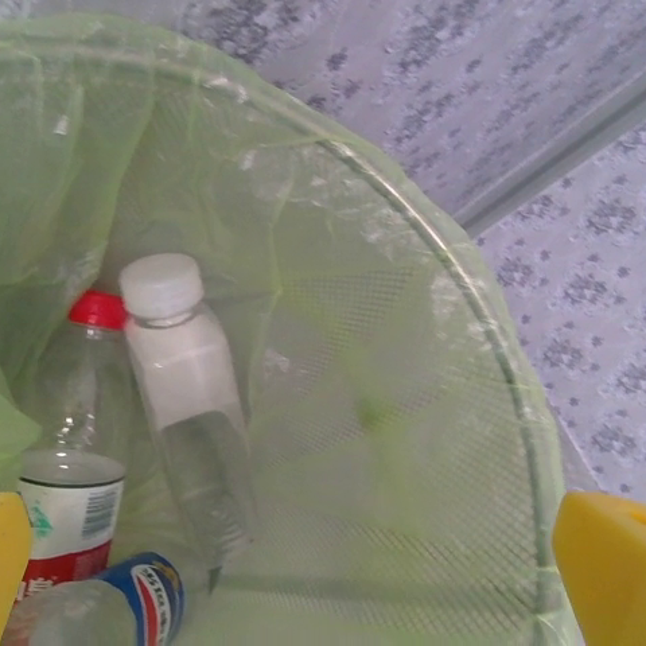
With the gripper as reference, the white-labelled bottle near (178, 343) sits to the left.
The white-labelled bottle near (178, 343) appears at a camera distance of 272 millimetres.
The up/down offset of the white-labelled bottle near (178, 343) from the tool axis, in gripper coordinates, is 55 millimetres down.
